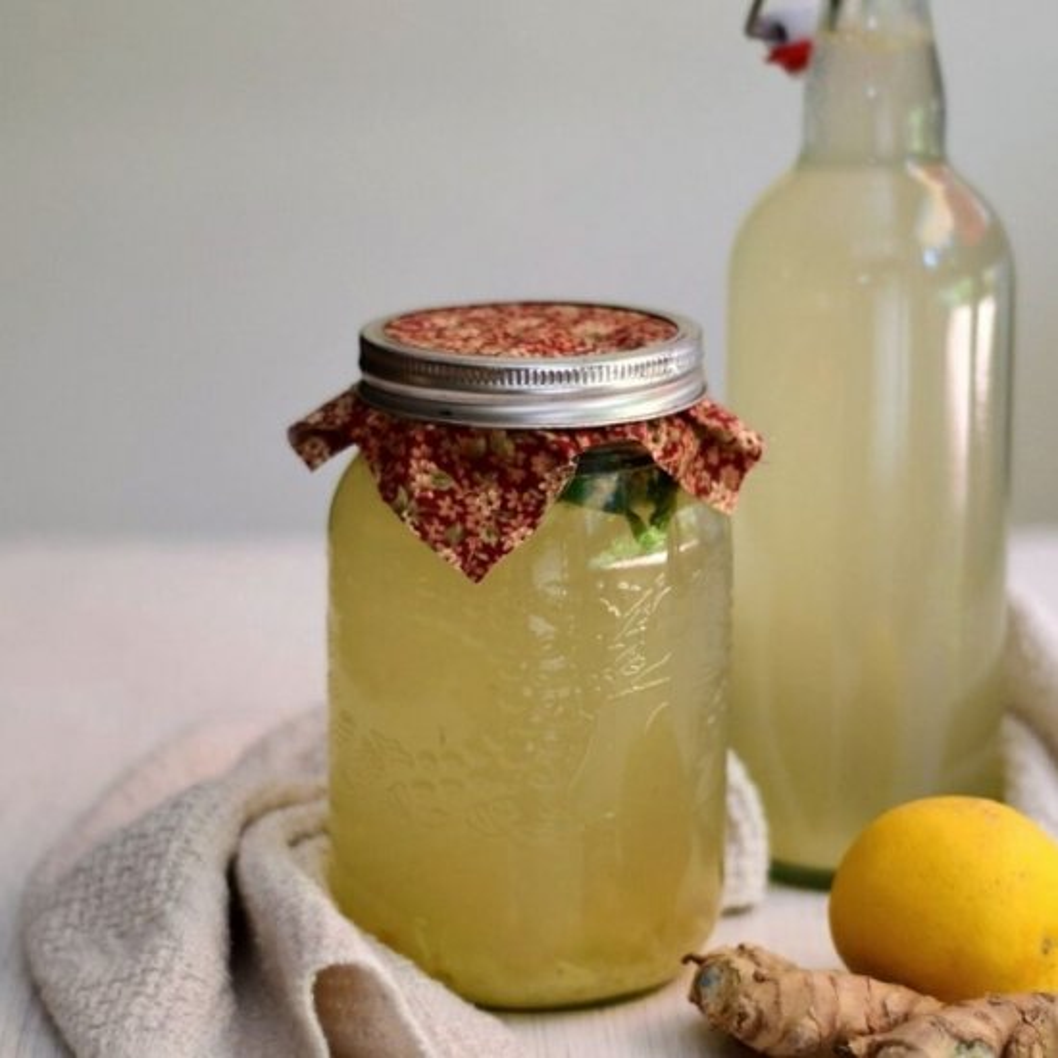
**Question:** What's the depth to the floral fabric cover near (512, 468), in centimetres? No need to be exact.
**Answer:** 74 centimetres

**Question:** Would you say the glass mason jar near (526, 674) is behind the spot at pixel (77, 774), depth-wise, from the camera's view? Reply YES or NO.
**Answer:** NO

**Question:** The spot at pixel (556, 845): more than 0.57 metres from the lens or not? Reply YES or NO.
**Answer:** YES

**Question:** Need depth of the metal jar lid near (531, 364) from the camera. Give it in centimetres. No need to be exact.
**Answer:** 74 centimetres

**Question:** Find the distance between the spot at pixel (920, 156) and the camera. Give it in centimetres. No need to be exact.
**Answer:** 86 centimetres

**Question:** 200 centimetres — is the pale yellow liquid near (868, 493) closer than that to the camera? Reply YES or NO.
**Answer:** YES

